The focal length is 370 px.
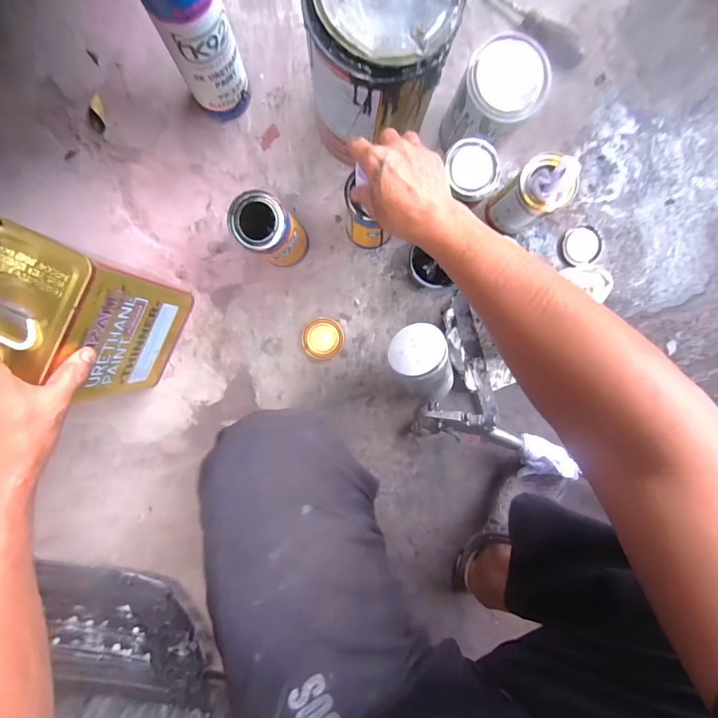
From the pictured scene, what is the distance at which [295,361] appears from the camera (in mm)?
598

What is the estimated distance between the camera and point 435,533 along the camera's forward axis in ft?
2.09

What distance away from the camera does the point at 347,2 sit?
375 millimetres

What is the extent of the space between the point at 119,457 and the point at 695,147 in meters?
1.05

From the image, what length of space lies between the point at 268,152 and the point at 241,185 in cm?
6.6

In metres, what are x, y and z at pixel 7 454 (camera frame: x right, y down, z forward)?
(-0.296, 0.080, 0.314)

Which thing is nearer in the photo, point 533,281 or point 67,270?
point 533,281

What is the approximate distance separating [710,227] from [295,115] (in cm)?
69.3

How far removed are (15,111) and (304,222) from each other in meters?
0.45

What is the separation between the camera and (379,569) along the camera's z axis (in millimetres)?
386

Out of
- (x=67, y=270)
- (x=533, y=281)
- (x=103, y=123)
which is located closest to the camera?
(x=533, y=281)

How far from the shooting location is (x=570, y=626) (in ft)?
1.28

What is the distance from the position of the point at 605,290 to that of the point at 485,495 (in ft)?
1.26

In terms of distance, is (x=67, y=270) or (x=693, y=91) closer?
(x=67, y=270)

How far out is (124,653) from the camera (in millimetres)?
608

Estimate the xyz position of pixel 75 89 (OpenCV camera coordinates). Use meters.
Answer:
(-0.423, -0.403, 0.556)

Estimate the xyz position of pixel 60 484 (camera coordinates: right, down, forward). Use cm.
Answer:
(-46.6, 19.6, 58.1)

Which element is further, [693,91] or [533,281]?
[693,91]

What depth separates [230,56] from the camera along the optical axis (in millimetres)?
477

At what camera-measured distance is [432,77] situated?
16.18 inches

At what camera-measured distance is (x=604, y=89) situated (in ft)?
1.95

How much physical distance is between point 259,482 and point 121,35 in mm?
685

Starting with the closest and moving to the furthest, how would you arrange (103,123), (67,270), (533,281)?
(533,281)
(67,270)
(103,123)
